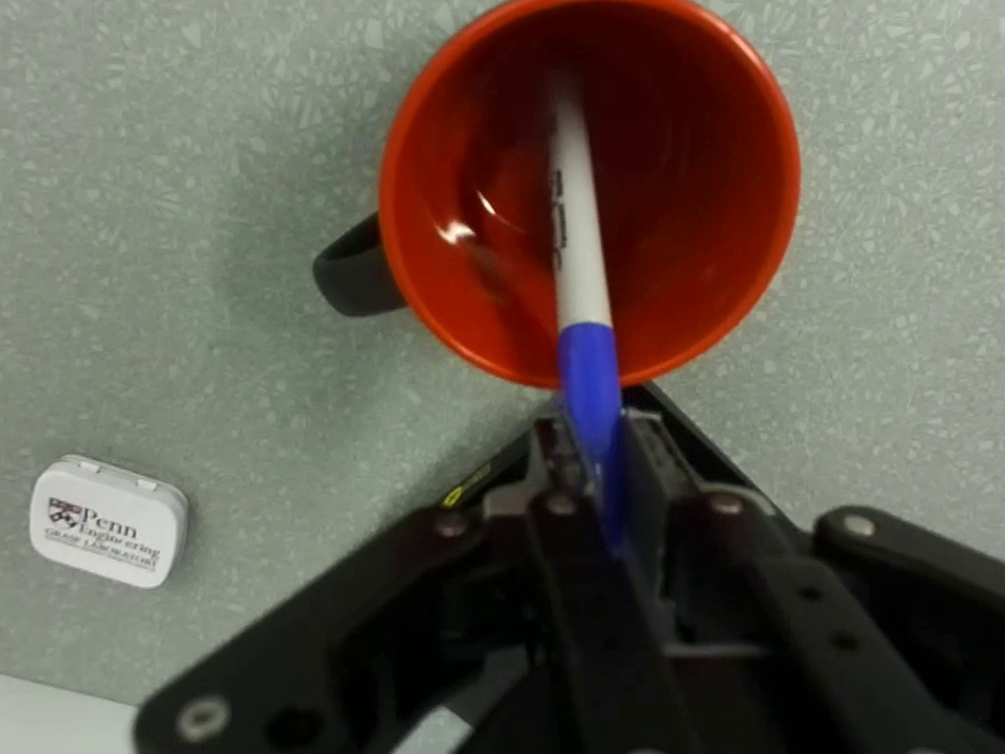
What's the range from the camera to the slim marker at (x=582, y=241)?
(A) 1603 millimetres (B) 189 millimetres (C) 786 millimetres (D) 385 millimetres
B

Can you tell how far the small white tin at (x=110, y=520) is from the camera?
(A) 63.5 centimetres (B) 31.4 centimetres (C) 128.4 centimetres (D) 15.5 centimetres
B

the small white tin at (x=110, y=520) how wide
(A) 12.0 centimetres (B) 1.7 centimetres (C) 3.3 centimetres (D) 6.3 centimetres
D

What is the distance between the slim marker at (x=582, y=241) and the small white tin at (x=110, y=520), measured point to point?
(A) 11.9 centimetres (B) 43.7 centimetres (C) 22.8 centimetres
C

